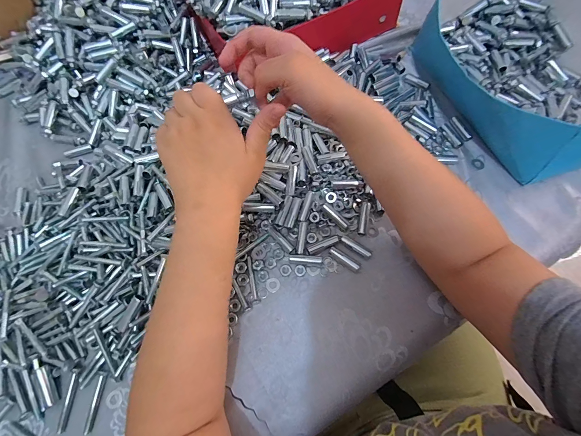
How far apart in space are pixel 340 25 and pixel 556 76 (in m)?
0.324

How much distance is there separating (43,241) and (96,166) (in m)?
0.117

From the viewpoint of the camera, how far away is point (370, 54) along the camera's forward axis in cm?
46.7

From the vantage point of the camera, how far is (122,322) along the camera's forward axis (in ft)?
0.998

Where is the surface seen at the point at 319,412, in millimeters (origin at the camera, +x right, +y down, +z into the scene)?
(29, 194, 288)

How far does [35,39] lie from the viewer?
45.5 centimetres

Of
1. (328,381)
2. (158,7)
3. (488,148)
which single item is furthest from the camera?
(158,7)

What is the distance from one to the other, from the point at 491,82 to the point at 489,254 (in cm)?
30.9

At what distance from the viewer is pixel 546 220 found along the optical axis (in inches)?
13.98

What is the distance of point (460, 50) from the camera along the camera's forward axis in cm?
44.7

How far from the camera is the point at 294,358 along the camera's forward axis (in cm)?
30.3

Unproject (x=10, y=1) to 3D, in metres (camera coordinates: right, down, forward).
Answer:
(-0.422, -0.326, 0.435)

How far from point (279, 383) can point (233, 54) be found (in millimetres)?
322

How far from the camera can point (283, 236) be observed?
0.352m

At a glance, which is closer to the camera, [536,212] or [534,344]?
[534,344]

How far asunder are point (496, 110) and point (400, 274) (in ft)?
0.722

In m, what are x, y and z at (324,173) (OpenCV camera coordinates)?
(0.044, -0.057, 0.375)

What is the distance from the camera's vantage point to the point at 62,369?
30.2 centimetres

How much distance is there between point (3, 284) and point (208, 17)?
42.8 cm

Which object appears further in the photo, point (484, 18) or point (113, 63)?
point (484, 18)

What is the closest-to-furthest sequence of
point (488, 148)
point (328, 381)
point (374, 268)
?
1. point (328, 381)
2. point (374, 268)
3. point (488, 148)

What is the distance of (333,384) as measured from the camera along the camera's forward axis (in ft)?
0.969

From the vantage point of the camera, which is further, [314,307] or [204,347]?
[314,307]
